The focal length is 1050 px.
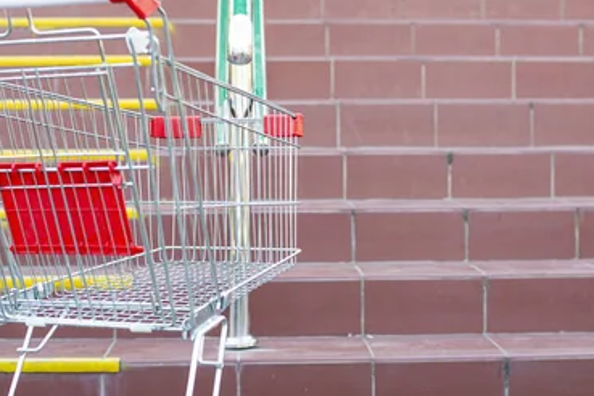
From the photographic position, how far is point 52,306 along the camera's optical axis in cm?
220

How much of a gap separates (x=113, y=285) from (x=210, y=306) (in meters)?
0.23

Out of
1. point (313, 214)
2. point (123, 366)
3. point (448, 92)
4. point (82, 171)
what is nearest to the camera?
point (82, 171)

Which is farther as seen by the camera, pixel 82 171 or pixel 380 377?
pixel 380 377

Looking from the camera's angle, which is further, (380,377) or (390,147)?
(390,147)

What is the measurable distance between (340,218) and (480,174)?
0.63m

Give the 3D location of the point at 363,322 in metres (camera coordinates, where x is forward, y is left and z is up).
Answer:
(3.36, -0.21, -0.40)

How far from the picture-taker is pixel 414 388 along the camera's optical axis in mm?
3051

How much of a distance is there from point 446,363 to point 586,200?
1127 mm

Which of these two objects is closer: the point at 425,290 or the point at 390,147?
the point at 425,290

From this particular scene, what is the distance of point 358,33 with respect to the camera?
467 cm

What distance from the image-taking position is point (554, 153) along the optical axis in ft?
12.8

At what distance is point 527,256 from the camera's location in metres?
3.65

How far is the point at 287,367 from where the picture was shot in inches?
119

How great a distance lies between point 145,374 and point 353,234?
0.94m

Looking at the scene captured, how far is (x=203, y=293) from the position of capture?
7.42 ft

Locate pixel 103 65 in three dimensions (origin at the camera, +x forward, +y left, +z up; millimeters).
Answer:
(1883, 343, 236)

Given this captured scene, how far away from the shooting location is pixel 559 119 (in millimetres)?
4130

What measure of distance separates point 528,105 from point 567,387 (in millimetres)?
1410

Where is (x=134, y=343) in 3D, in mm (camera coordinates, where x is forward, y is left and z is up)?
(3301, 506, -454)

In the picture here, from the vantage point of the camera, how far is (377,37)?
4.66 metres

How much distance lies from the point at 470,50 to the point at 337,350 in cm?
196

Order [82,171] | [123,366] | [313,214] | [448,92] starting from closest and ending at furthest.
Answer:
[82,171] < [123,366] < [313,214] < [448,92]
